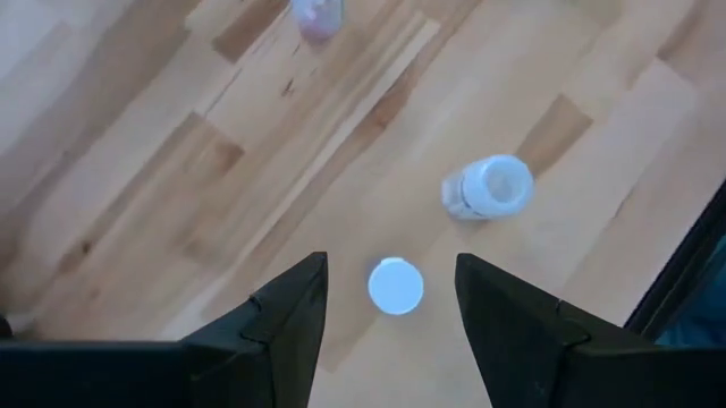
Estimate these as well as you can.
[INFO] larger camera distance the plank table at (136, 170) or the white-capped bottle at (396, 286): the plank table
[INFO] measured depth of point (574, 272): 254 mm
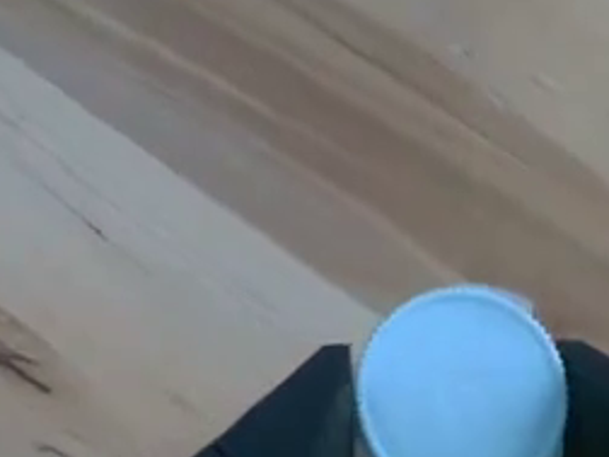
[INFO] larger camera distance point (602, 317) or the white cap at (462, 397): point (602, 317)
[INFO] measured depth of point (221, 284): 167 mm
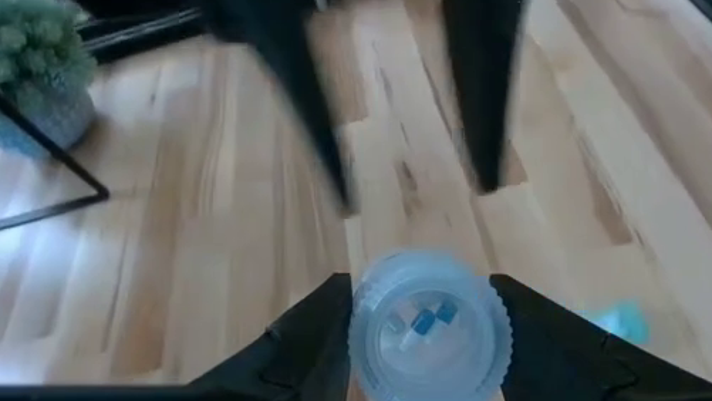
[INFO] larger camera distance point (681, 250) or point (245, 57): point (245, 57)
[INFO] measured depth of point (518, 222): 294 mm
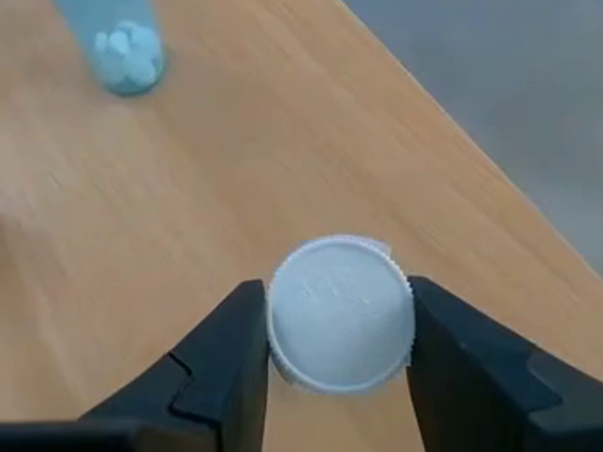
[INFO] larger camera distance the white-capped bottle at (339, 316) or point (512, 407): the white-capped bottle at (339, 316)
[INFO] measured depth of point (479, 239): 160 mm
